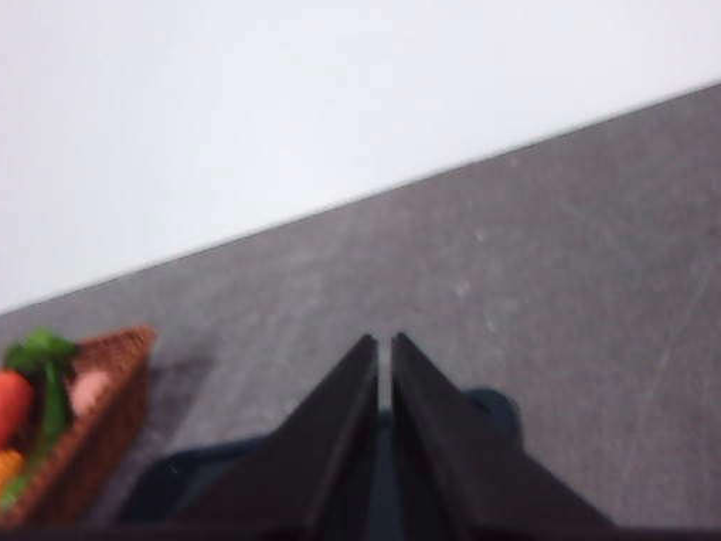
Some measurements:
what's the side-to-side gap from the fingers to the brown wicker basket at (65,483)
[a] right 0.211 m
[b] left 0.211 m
[b]
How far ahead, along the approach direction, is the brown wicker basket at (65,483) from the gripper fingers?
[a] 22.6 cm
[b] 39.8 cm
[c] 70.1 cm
[a]
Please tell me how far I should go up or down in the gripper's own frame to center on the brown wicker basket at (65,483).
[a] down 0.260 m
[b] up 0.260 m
[a]
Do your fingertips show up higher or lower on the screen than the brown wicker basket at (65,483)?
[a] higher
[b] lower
[a]
